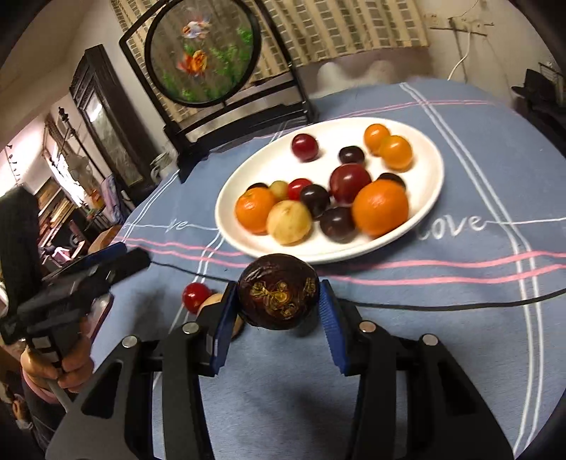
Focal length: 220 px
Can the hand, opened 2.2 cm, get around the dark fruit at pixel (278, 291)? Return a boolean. false
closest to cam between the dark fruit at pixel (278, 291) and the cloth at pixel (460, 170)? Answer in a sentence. Comparing the dark fruit at pixel (278, 291) and the cloth at pixel (460, 170), the smaller distance from the camera belongs to the dark fruit.
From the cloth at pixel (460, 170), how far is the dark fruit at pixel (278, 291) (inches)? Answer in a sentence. distance from the cloth at pixel (460, 170) to the dark fruit at pixel (278, 291) is roughly 8.7 in
